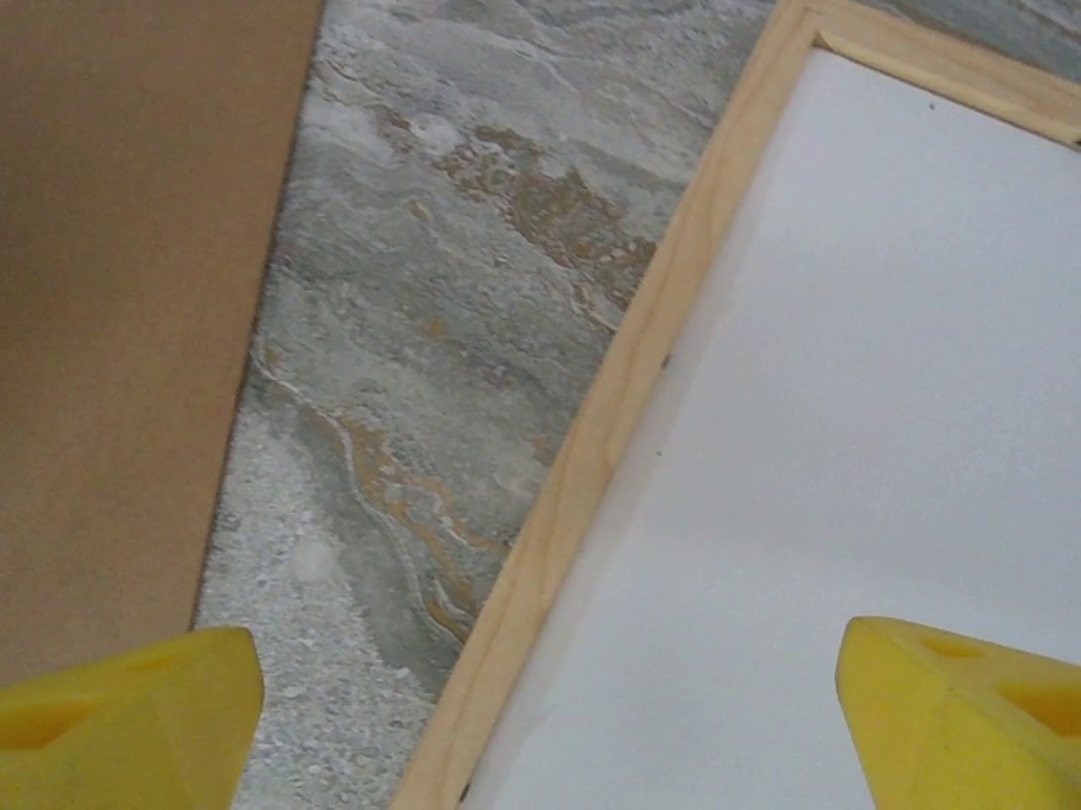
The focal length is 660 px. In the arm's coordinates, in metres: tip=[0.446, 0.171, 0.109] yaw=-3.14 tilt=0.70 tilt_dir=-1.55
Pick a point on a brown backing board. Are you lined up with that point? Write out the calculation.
Brown backing board: pixel (147, 113)
Going straight down, the gripper lands at: (555, 621)
Error right in the picture ≈ -0.128 m
Error up in the picture ≈ 0.158 m
Picture right, in the arm's axes = (cos(yaw), sin(yaw)) = (cos(-3.14), sin(-3.14)) = (-1.000, -0.002)
Picture up, in the arm's axes = (-sin(yaw), cos(yaw)) = (0.002, -1.000)
Move = error right × picture right + error up × picture up = -0.128 × (-1.000, -0.002) + 0.158 × (0.002, -1.000) = (0.128, -0.158) m
Goal = tip + move = (0.446, 0.171) + (0.128, -0.158) = (0.574, 0.013) m
Distance to move = √(0.128² + (-0.158)²) = 0.203 m
Lined up (within 0.02 m)? 0.203 ≥ 0.02, so no
